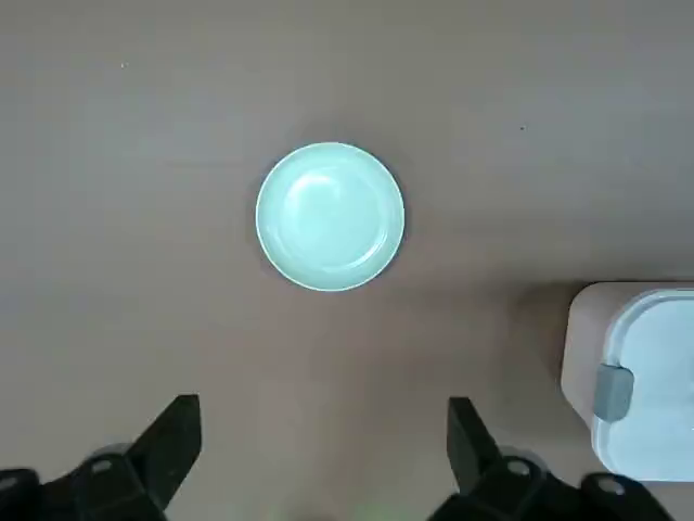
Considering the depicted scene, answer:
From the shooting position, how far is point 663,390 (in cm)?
47.8

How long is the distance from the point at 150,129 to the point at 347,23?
0.974 feet

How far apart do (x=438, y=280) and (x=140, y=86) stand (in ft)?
1.588

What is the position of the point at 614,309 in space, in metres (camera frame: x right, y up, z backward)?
(0.312, -0.051, -0.491)

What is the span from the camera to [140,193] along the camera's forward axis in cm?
58.0

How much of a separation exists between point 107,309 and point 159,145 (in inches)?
9.86

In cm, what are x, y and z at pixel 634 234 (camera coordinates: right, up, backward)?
(40.9, 4.5, -59.6)

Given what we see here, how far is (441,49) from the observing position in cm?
54.7

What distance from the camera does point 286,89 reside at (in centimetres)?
55.5

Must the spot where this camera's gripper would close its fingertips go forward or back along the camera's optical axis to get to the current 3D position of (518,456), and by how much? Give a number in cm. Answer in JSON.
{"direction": "back", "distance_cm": 5.7}

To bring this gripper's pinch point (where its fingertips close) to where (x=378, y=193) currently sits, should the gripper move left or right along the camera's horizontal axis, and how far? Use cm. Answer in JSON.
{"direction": "right", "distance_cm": 4.9}

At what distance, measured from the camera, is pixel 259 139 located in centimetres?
56.7

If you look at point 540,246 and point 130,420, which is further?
point 130,420

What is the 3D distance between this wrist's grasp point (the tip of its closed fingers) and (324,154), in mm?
448

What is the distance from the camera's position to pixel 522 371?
635 mm

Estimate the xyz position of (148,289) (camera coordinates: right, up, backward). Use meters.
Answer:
(-0.291, -0.033, -0.606)

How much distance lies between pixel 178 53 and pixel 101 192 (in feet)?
0.707

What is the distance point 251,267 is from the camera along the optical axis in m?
0.601

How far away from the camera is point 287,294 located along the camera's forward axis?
0.609 m

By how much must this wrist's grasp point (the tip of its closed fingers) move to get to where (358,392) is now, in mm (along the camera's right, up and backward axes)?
(23, -141, -483)

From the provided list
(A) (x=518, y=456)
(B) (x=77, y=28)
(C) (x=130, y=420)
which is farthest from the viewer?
(C) (x=130, y=420)

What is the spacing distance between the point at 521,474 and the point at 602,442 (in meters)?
0.514

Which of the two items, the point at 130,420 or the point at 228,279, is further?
the point at 130,420

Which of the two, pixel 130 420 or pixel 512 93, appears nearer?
pixel 512 93

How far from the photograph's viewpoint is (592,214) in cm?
59.0

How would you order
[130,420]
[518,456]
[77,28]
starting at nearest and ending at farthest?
[518,456] < [77,28] < [130,420]

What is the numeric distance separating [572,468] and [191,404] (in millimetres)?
726
